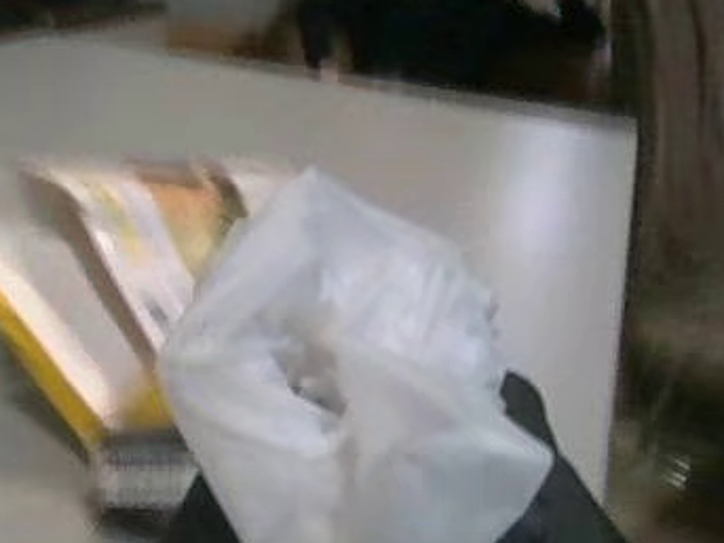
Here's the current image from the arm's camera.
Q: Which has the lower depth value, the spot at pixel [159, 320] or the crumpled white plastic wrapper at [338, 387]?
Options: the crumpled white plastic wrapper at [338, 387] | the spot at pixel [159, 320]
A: the crumpled white plastic wrapper at [338, 387]
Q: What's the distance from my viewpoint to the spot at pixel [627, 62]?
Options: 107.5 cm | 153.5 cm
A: 107.5 cm
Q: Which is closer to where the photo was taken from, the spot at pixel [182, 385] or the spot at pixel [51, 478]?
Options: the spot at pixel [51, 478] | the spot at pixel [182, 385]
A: the spot at pixel [182, 385]
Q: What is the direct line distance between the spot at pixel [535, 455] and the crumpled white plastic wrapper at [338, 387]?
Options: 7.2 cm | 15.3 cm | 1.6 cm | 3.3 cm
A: 1.6 cm
